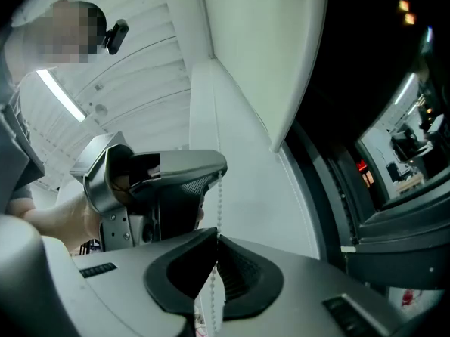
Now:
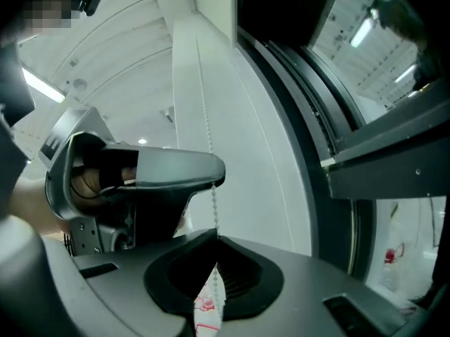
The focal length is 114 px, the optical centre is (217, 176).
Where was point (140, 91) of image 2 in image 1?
[158, 126]
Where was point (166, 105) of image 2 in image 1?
[182, 143]
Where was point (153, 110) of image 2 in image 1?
[168, 146]
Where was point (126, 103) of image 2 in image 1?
[144, 136]
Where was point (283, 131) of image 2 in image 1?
[305, 210]
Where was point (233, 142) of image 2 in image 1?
[252, 221]
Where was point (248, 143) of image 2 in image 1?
[268, 224]
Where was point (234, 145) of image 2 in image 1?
[253, 225]
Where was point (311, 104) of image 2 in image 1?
[338, 184]
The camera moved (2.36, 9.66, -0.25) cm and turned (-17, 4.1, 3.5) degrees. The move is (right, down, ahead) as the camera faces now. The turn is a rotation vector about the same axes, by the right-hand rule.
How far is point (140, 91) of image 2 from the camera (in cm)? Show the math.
In image 1: (158, 126)
Lens distortion: too large to triangulate
Depth by eye ≈ 129.0 cm
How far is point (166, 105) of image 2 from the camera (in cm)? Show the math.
In image 1: (182, 143)
Lens distortion: too large to triangulate
Depth by eye ≈ 153.0 cm
